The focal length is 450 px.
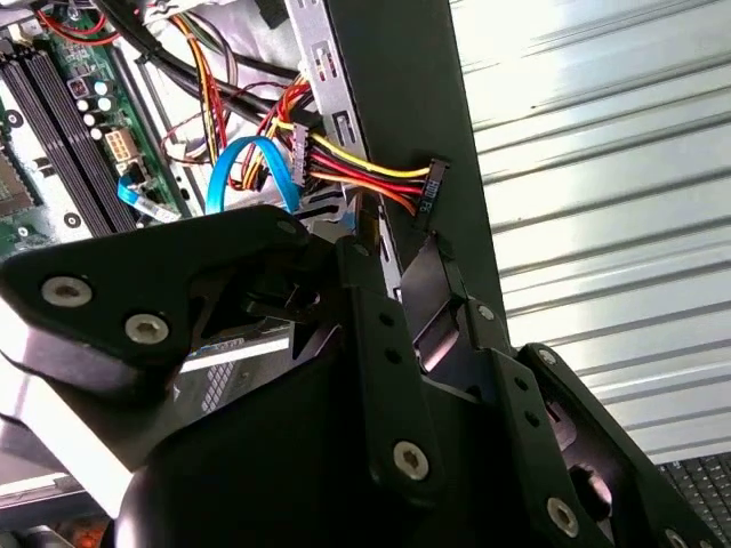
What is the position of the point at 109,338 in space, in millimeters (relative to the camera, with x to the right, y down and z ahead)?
(-36, 10, 64)

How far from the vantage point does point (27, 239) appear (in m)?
0.340

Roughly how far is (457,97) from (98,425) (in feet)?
0.437

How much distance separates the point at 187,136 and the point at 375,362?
0.937 ft

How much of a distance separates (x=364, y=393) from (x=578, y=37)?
313 millimetres

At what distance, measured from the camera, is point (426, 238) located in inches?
6.55

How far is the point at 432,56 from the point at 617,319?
333 millimetres

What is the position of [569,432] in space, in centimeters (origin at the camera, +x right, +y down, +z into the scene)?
(4.8, 3.7, 10.5)

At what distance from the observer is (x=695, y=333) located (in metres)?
0.392

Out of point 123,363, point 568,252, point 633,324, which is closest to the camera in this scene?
point 123,363

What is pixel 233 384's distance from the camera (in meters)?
0.296

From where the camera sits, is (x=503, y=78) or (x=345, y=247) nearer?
(x=345, y=247)

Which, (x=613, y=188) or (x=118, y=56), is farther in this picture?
(x=613, y=188)

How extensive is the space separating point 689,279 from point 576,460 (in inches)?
13.74

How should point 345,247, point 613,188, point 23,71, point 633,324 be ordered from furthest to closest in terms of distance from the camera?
point 633,324 → point 613,188 → point 23,71 → point 345,247

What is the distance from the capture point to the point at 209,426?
0.210ft

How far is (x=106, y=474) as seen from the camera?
61mm

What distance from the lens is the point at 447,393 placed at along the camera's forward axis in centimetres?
9.1

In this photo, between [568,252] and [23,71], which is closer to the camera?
[23,71]

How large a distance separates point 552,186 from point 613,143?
51 millimetres

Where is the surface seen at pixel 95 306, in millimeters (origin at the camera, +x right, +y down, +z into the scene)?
(-40, 5, 67)

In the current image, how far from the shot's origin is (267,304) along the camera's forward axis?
0.354ft

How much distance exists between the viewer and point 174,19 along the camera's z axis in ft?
0.794
